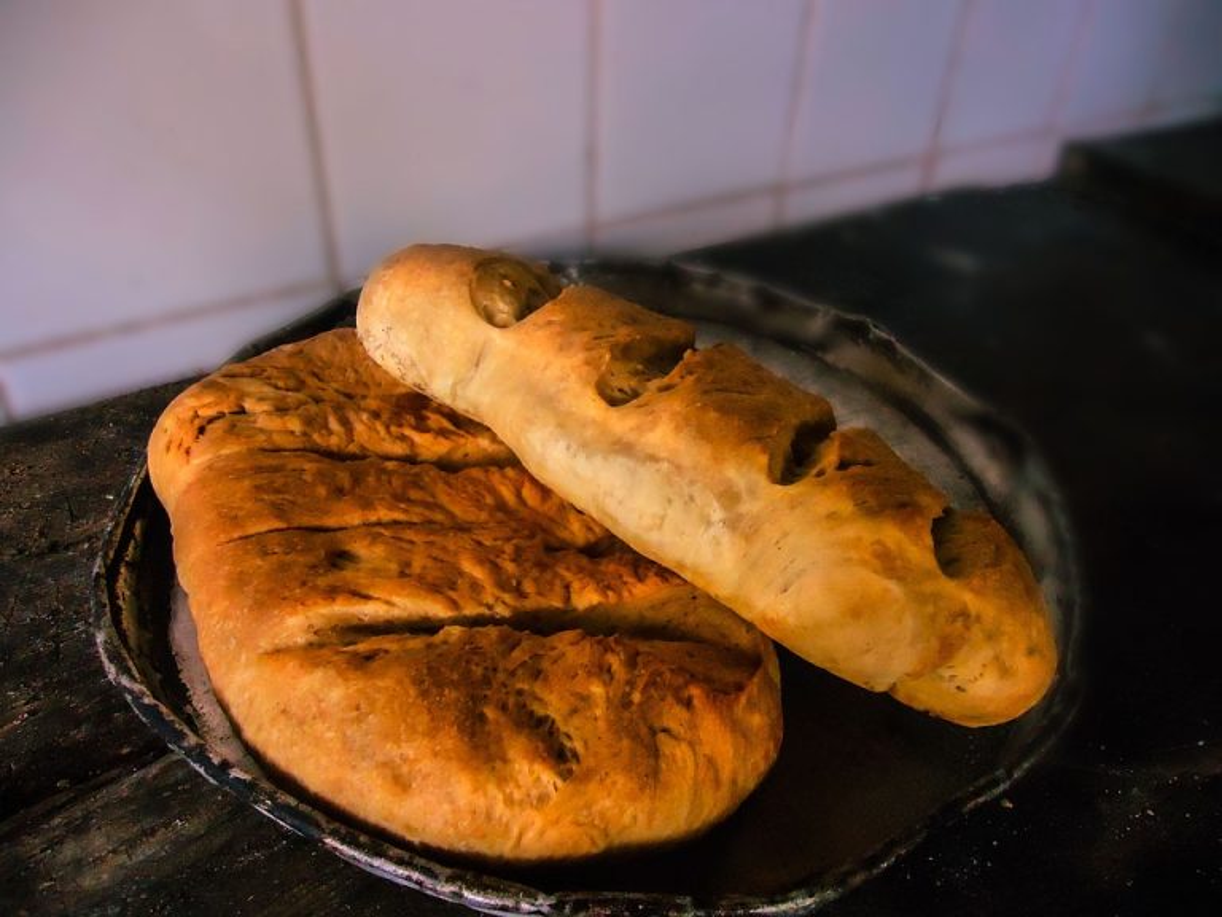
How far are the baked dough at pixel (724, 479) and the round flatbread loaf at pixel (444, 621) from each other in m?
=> roughly 0.113 metres
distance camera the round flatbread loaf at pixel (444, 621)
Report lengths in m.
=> About 0.523 metres from the camera.
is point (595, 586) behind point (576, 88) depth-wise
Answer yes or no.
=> No.
